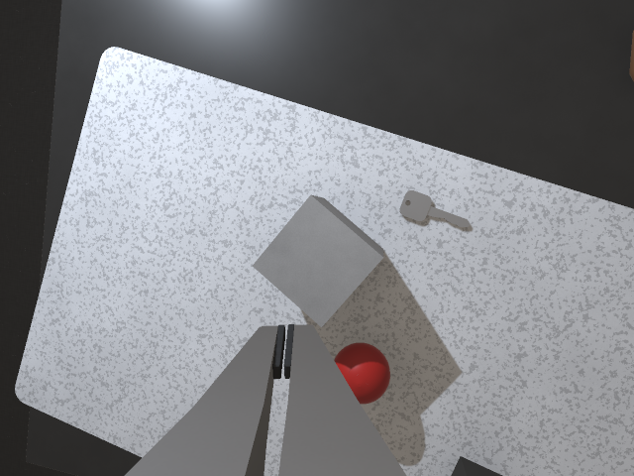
1. the depth at the cube seen at <319, 259>?
10.0in
2. distance from camera to pixel <373, 352>?
11.2in
3. Estimate depth: pixel <589, 292>.
11.2in
4. What's the z-distance of the key seen at <425, 209> from the camera?
11.7in
5. Depth-wise, which is further back, pixel <49, 320> or pixel <570, 376>?
Pixel <49, 320>
6. Measure how far the cube seen at <319, 259> and the key seen at <425, 209> are from each other.
3.8in
7. What's the camera depth reading for the ball seen at <364, 371>?
10.8in
8. Report the depth value at pixel <594, 326>.
11.3in
